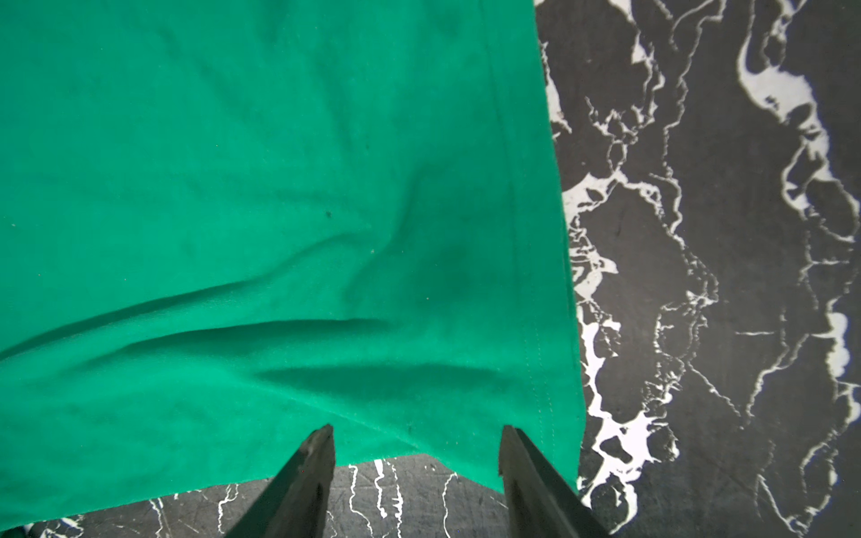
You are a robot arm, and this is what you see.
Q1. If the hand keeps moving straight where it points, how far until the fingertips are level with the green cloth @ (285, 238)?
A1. About 7.3 cm.

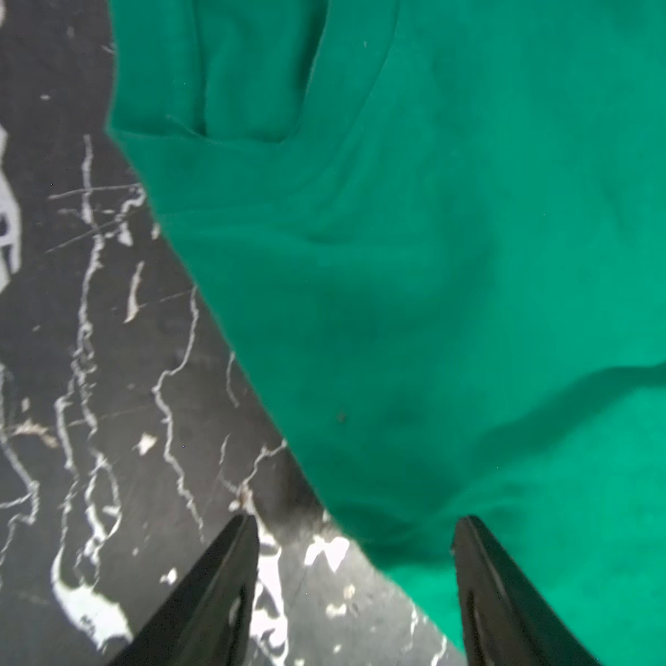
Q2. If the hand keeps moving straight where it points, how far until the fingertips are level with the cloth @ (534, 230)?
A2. About 4.6 cm.

